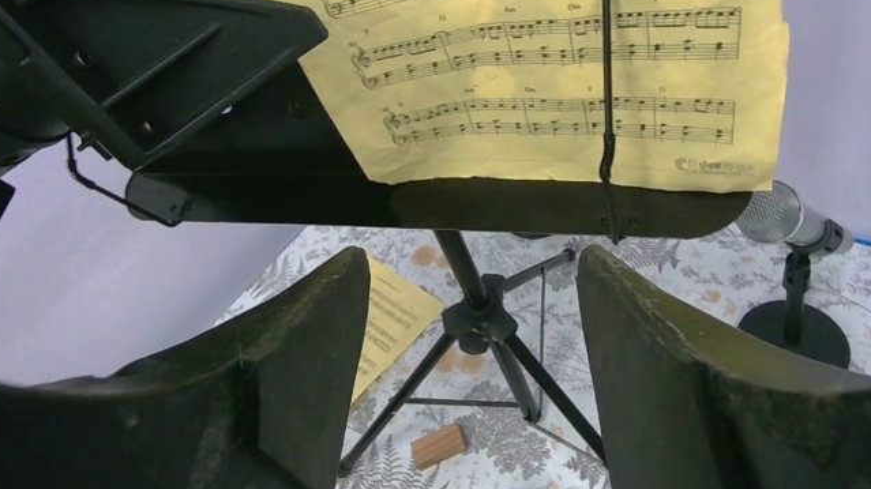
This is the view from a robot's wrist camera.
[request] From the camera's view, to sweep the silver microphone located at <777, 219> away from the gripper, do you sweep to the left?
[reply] no
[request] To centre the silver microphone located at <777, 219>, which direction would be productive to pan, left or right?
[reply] right
